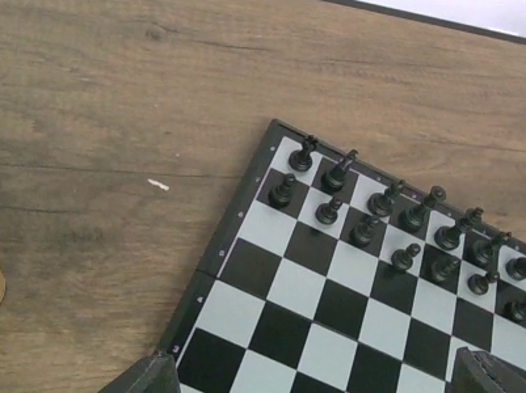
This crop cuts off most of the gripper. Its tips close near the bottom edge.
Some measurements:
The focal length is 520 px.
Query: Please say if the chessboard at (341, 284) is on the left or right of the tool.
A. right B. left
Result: A
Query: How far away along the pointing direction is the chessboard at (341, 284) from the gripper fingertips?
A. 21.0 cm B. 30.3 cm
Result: A
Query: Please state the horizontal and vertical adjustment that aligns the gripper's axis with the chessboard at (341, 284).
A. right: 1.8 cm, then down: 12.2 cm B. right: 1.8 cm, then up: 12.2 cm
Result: A
